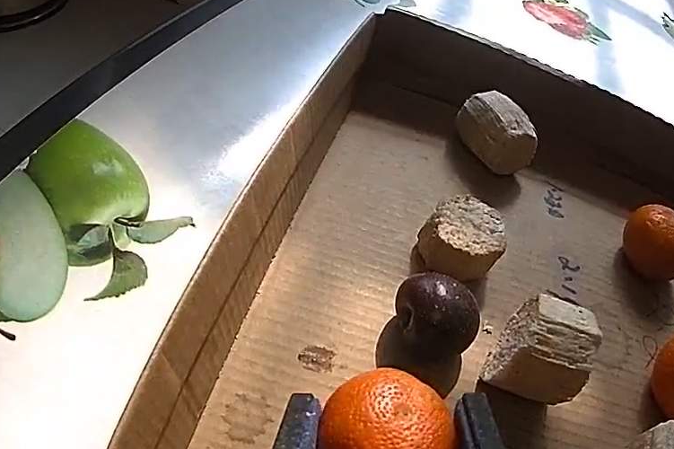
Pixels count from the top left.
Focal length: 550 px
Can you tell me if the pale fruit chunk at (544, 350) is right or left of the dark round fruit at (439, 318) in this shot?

right

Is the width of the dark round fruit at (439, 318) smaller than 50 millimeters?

Yes

